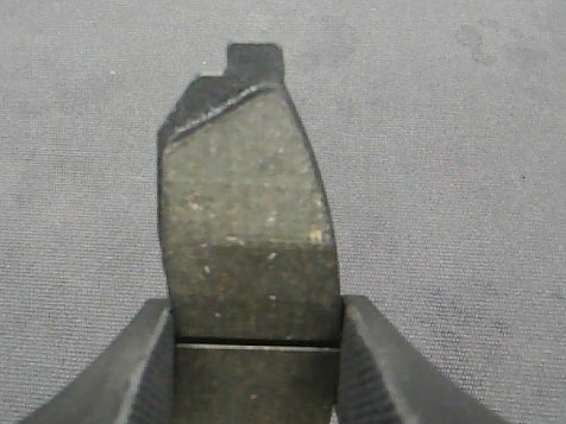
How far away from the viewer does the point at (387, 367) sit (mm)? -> 92 mm
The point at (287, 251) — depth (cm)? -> 11.9 cm
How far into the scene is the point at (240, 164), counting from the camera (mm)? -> 117 mm
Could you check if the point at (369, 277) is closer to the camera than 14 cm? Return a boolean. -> False
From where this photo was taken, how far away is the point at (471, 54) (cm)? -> 44.9 cm
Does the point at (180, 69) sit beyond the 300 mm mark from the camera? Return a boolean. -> True
